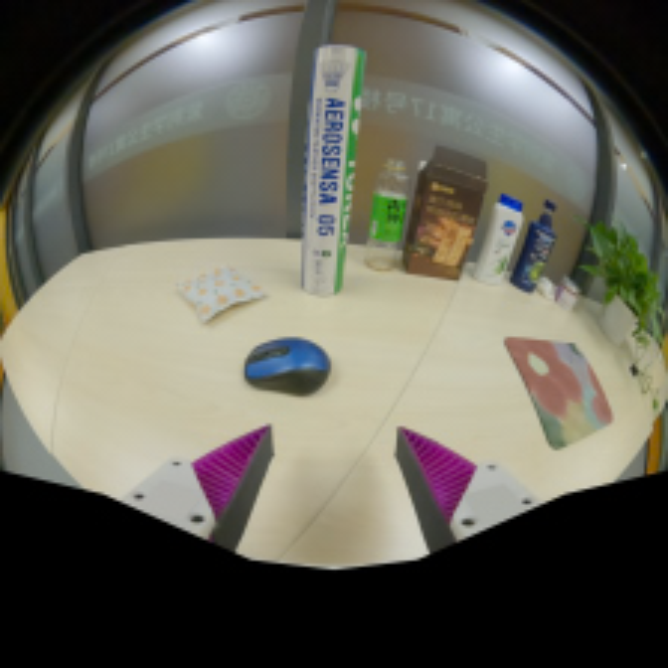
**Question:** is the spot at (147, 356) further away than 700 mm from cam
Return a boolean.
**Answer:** false

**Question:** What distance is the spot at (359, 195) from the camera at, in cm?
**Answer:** 59.0 cm from the camera.

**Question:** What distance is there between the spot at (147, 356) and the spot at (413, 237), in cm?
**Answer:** About 47.8 cm, straight-line.

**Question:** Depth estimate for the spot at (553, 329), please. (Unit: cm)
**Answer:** 39.7 cm, roughly.

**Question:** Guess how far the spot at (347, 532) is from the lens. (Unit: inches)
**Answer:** Somewhere near 6.4 in.

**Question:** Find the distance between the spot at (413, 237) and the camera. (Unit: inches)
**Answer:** The camera is 17.7 in from the spot at (413, 237).

